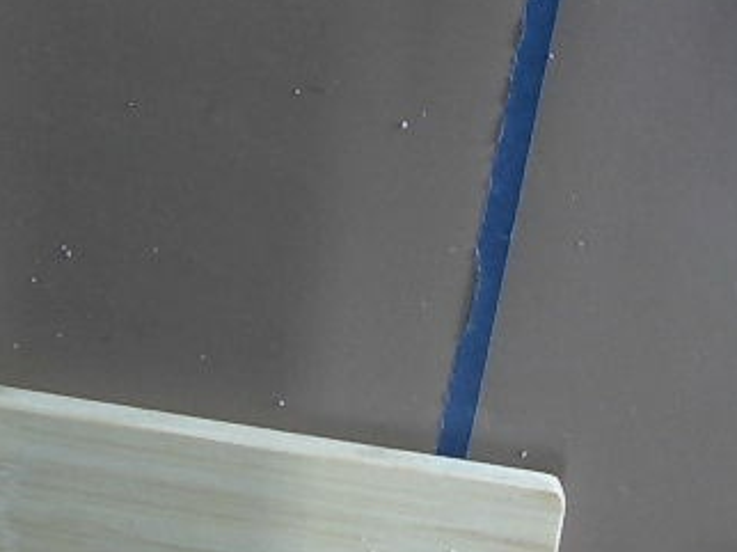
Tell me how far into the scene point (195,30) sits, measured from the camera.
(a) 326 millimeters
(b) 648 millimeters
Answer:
a
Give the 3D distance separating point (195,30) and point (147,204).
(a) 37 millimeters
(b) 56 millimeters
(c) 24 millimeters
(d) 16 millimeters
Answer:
b
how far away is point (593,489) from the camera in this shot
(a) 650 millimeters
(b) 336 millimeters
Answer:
b
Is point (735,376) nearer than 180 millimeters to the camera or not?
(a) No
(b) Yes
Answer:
a
